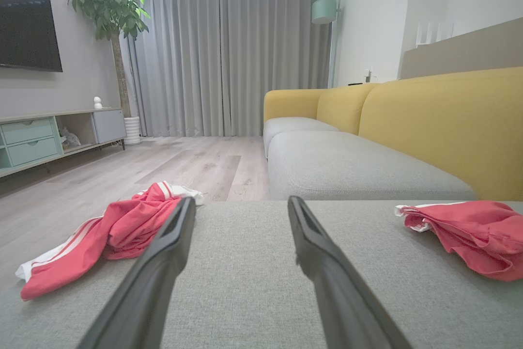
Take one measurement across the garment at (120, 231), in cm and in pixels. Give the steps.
Real size ~ 27.5 cm
Opposite edges: (23, 299), (185, 187)
Size in pixels = sqrt((185 - 23)**2 + (299 - 187)**2) = 197 px
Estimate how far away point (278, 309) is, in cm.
23.7
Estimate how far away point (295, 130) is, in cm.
174.2
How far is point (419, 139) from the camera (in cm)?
97.5
